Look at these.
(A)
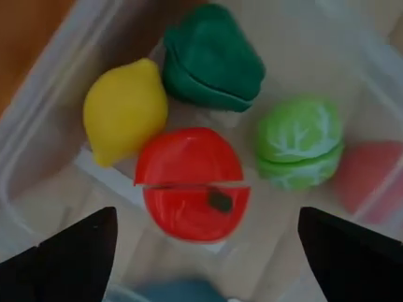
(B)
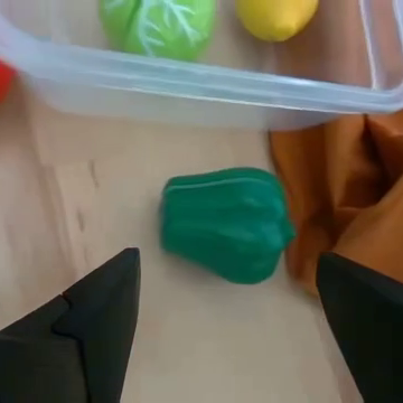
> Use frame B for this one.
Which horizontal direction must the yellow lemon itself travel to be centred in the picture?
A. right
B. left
B
